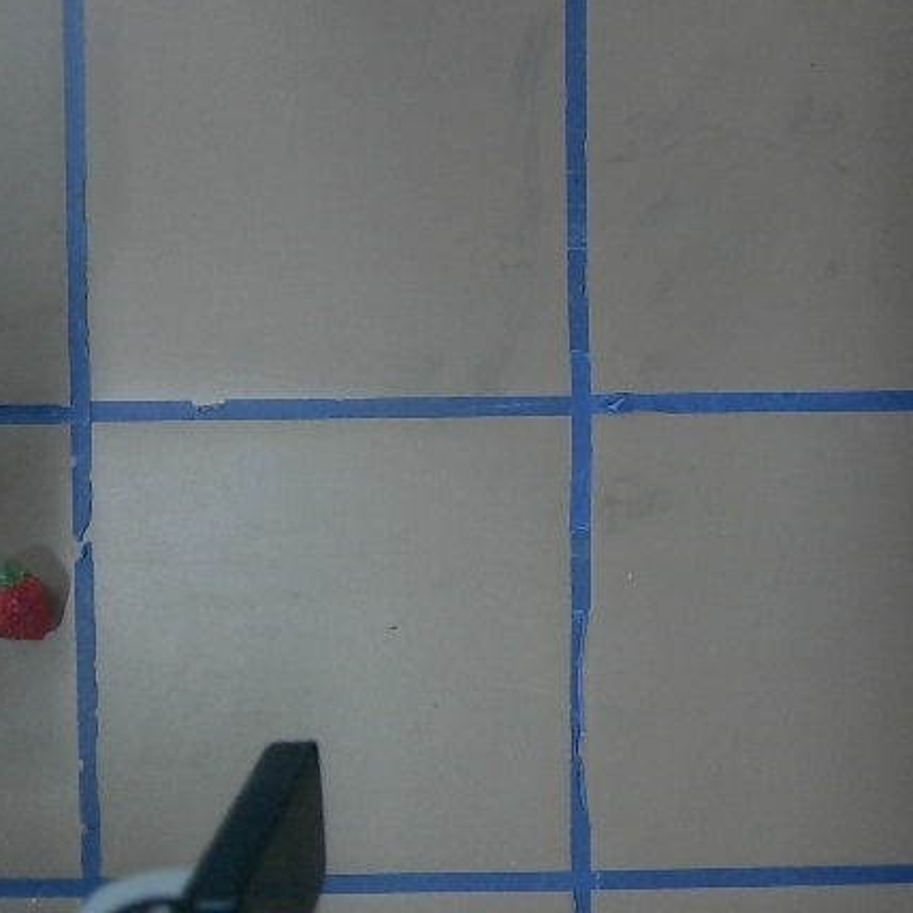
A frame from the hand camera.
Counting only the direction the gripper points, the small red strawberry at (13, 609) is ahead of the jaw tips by 29.4 centimeters.
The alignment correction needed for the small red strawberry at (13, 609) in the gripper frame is 26.2 centimeters left and 6.9 centimeters down.
